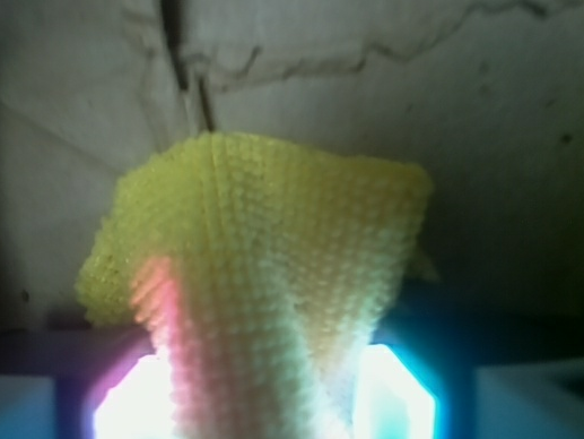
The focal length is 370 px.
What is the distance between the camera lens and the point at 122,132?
0.185 feet

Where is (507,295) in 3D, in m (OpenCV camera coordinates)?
(0.037, 0.013, 0.065)

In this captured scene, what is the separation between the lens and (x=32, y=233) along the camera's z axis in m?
0.061

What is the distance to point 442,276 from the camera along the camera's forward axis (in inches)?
2.54

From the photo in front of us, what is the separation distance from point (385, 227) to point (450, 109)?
20 mm

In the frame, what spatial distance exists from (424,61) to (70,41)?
53mm

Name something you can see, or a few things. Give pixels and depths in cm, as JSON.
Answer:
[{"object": "yellow cloth", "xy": [255, 275], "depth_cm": 5.7}]

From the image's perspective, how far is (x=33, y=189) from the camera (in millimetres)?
59

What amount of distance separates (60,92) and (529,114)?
0.073 meters

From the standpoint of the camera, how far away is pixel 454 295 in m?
0.065

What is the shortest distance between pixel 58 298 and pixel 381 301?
59 mm

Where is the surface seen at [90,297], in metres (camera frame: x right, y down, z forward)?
(-0.036, 0.014, 0.064)

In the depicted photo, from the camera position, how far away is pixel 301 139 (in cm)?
5.8

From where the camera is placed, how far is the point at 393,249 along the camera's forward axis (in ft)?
0.204

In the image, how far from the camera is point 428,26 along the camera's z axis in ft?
0.178
